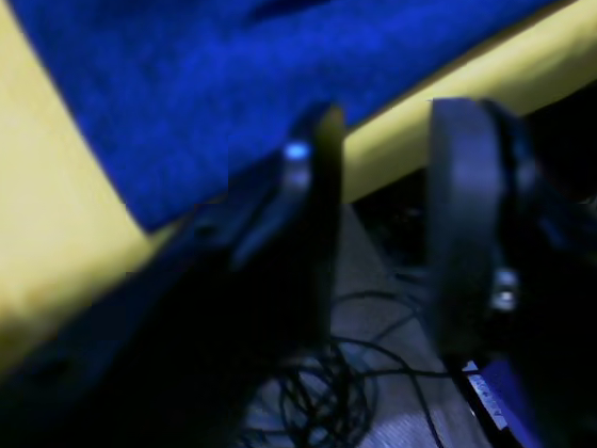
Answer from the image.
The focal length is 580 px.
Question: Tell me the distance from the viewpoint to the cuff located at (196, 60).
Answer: 6.6in

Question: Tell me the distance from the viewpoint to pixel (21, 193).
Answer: 6.8in

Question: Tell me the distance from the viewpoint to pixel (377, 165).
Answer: 6.7in

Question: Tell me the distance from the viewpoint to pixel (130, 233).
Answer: 6.6in

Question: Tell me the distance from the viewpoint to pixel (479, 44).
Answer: 6.3in

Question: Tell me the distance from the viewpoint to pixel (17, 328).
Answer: 6.9in

